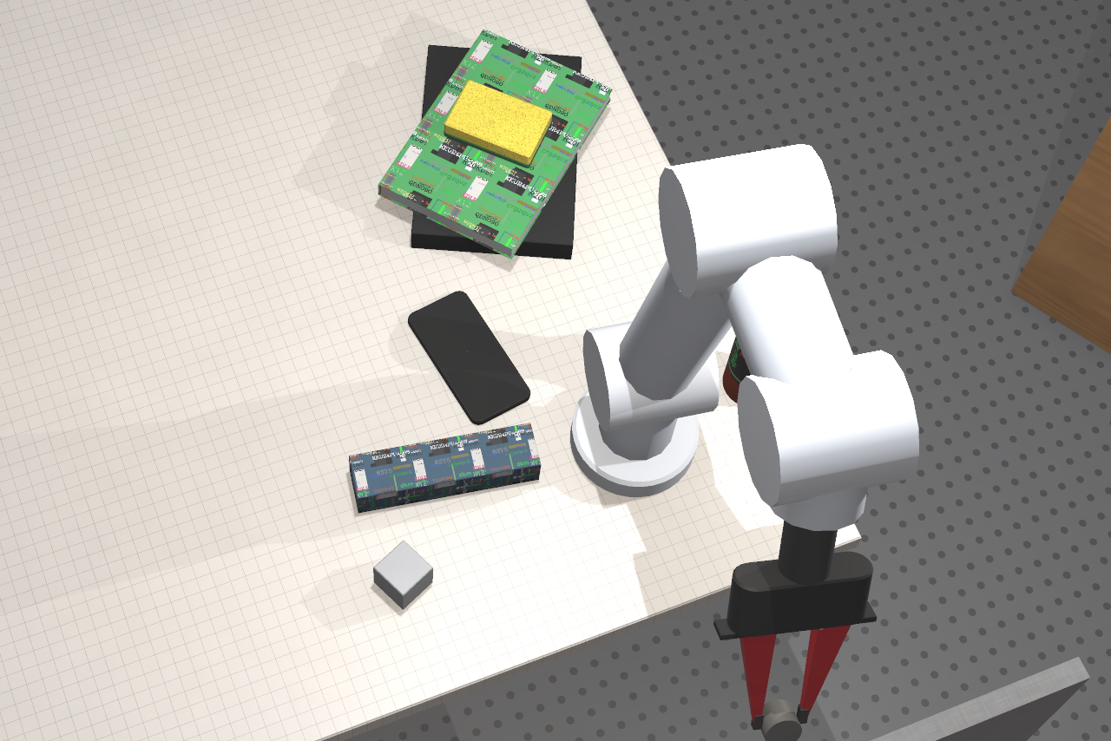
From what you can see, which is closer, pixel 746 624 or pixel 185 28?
pixel 746 624

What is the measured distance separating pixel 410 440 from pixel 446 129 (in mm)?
352

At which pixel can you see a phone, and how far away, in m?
(469, 357), 2.070 m

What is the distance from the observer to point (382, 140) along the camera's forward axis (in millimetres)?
2197

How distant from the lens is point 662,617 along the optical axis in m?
1.98

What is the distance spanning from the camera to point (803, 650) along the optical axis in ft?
8.88

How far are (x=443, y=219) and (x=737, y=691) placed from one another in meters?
0.91

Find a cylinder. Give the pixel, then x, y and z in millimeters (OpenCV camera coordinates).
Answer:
(780, 722), at (191, 298, 1648)

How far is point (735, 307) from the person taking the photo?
1.47m

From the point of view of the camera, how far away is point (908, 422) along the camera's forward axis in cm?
144.9

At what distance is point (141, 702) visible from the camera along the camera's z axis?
1.88 meters

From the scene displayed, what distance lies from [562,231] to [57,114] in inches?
23.05

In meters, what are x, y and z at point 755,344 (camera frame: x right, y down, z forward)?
(0.150, -0.020, 1.462)

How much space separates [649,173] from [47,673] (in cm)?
85.3

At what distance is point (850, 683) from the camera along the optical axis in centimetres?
269.0

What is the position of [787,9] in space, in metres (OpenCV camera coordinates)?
(0.384, -0.598, 3.215)

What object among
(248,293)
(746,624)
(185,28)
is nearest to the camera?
(746,624)

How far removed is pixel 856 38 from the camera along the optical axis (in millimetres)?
3198

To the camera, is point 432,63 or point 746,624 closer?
point 746,624
